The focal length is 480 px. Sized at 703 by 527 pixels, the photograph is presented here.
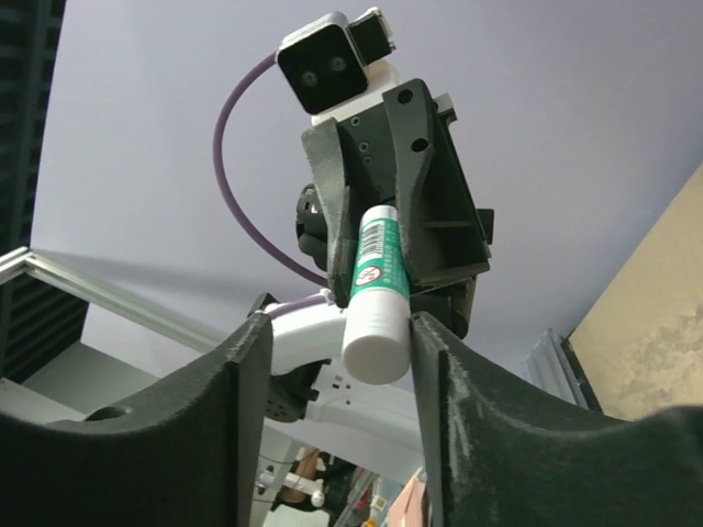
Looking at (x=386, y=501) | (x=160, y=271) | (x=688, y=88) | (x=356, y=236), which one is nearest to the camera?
(x=356, y=236)

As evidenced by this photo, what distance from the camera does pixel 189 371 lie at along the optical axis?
0.098m

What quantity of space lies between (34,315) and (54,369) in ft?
1.684

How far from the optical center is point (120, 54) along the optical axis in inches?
28.44

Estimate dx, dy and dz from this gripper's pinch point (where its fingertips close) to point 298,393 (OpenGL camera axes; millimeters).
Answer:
(-55, -116, -377)

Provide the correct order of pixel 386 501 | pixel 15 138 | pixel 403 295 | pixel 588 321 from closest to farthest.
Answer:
pixel 403 295 < pixel 588 321 < pixel 386 501 < pixel 15 138

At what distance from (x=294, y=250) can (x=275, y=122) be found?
0.210 meters

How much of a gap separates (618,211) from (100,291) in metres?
0.903

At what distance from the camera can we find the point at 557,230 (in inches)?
28.71

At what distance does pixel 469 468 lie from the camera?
7.8 cm

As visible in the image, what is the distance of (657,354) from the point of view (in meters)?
0.546

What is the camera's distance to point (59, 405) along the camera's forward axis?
404.9cm

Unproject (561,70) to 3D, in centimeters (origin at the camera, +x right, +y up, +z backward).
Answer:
(28.4, 26.0, -64.5)

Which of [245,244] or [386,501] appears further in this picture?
[386,501]

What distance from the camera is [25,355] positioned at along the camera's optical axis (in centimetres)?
427.9

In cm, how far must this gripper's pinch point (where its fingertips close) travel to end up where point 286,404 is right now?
40.3

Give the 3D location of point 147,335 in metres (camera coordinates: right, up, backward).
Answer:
(-0.493, -0.174, -1.143)

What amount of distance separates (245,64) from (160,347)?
740mm

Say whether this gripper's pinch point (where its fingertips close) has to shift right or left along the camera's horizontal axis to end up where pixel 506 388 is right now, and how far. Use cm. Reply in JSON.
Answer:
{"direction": "right", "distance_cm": 3.4}

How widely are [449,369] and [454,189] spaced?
146mm

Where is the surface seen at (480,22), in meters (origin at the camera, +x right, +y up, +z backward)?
(0.172, 0.322, -0.639)

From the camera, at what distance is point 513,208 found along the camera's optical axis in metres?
0.728

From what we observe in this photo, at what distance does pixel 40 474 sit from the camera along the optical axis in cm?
4.0

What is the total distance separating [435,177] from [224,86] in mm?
579

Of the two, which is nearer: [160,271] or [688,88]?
[688,88]

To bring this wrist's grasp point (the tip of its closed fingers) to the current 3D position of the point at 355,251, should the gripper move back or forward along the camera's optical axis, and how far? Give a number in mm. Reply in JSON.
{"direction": "forward", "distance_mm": 45}

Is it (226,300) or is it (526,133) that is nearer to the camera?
(526,133)
